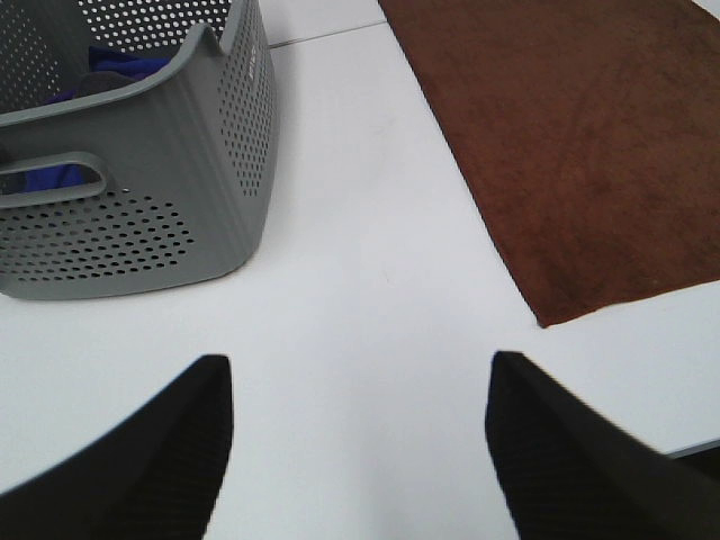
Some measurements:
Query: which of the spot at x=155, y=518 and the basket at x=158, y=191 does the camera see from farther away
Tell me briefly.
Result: I think the basket at x=158, y=191.
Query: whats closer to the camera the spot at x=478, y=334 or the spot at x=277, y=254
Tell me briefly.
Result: Should be the spot at x=478, y=334.
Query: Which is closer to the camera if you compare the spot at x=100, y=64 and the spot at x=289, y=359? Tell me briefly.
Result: The spot at x=289, y=359, it seems.
